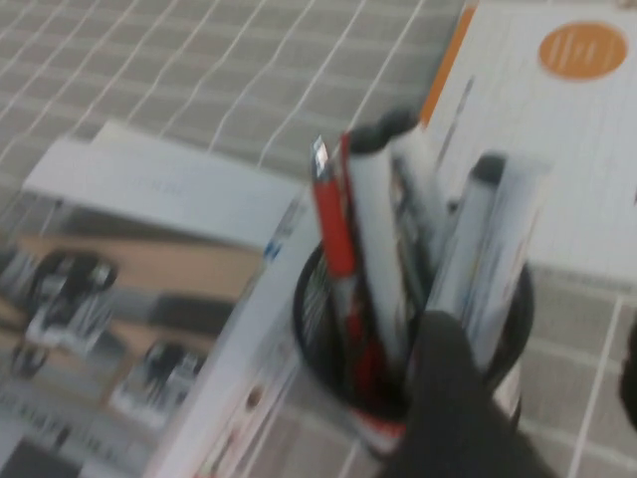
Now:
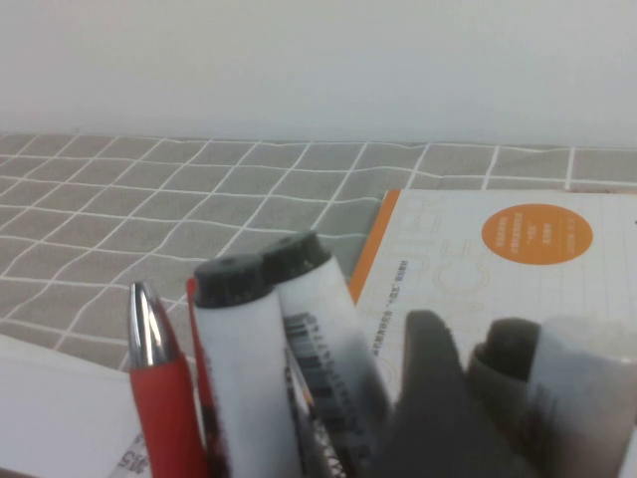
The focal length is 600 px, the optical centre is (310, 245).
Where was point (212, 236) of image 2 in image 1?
[315, 50]
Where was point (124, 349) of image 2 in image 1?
[262, 148]
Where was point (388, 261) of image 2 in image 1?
[459, 77]
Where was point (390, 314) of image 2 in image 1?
[457, 123]
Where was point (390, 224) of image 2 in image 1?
[464, 41]
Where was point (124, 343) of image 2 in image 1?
[261, 143]
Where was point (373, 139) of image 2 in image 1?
out of view
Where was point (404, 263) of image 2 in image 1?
[472, 79]
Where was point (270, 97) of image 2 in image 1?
out of view
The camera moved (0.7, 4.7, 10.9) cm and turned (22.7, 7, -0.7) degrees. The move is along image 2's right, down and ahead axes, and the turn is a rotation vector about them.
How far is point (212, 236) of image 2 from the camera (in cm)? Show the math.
In image 1: (315, 50)
Lens distortion: small
Without the rotation = (315, 50) rotated by (-22.7, -7, 0.7) degrees = (243, 294)
Disparity in y = 294 - 236 = 58 px
Pixels from centre = 294 - 245 = 49 px
Depth = (focal length * move down - pixels from centre * move ahead) / disparity = (600 * 4.7 - 49 * 10.9) / 58 = (2820 - 534.1) / 58 = 2285.9 / 58 = 39.4 cm
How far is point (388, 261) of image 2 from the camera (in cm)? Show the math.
In image 1: (459, 77)
Lens distortion: small
Without the rotation = (459, 77) rotated by (-22.7, -7, 0.7) degrees = (380, 322)
Disparity in y = 322 - 261 = 61 px
Pixels from centre = 322 - 245 = 77 px
Depth = (focal length * move down - pixels from centre * move ahead) / disparity = (600 * 4.7 - 77 * 10.9) / 61 = (2820 - 839.3) / 61 = 1980.7 / 61 = 32.5 cm
